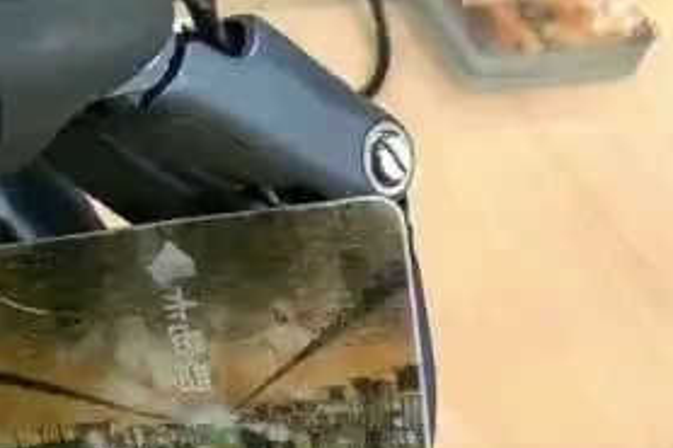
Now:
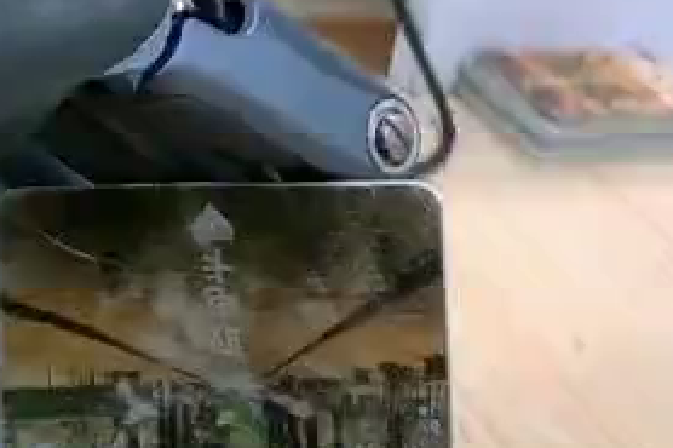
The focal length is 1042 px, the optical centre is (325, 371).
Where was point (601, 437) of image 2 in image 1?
[494, 430]
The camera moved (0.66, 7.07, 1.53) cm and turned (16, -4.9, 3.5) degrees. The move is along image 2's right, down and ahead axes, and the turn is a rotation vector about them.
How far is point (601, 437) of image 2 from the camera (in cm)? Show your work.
Same point in image 1: (494, 430)
Lens distortion: small
With the camera's turn undone = (494, 430) rotated by (-16, 4.9, -3.5) degrees = (613, 724)
Parallax in y = 724 - 437 = 287 px
Pixels from centre = 724 - 371 = 353 px
Depth = (focal length * move down - pixels from centre * move ahead) / parallax = (1042 * 7.07 - 353 * 1.53) / 287 = (7366.94 - 540.09) / 287 = 6826.85 / 287 = 23.8 cm
